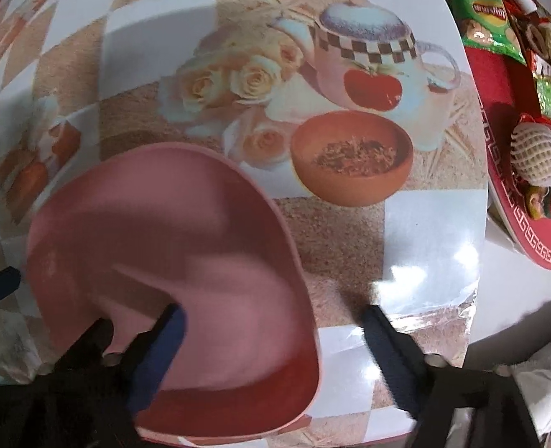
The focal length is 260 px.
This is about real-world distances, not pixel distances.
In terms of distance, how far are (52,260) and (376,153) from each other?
0.197 metres

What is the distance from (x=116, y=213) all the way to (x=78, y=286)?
0.060 m

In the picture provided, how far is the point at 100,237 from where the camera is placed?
0.115 metres

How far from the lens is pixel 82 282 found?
12.0 cm

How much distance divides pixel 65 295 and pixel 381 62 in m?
0.225

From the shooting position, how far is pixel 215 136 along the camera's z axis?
108 mm

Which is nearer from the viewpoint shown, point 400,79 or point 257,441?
point 400,79

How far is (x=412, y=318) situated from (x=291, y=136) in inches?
4.55

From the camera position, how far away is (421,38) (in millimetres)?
93

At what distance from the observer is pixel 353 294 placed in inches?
4.74

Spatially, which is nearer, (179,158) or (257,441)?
(179,158)

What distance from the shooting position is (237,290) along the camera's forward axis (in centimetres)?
12.0

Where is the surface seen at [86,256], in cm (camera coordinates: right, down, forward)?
(-10.9, 1.8, 11.7)

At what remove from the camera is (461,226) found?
11.2 centimetres

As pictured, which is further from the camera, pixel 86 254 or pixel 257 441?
pixel 257 441

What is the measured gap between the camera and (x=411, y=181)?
110mm

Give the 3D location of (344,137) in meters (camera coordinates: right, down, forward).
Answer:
(0.031, -0.039, 0.107)

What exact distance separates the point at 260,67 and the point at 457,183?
113 mm

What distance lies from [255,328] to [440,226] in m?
0.109

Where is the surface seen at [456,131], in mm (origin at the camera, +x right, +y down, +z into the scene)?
(95, -49, 103)

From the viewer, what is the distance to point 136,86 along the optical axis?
10.0 centimetres
